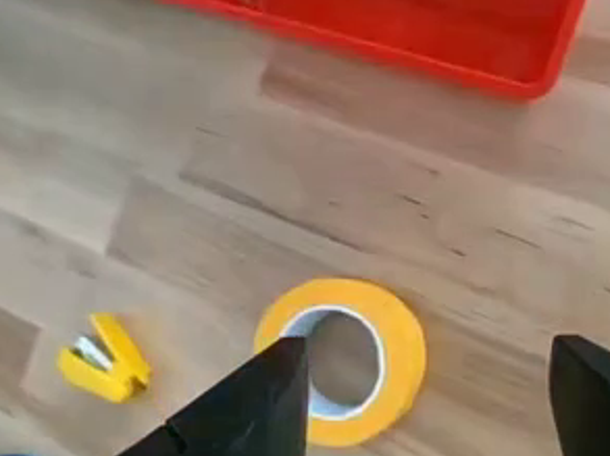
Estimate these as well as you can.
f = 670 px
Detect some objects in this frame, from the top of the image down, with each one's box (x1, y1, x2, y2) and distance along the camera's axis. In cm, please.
1. yellow tape roll: [256, 279, 427, 448]; 24.4 cm
2. yellow stapler: [58, 312, 150, 402]; 28.6 cm

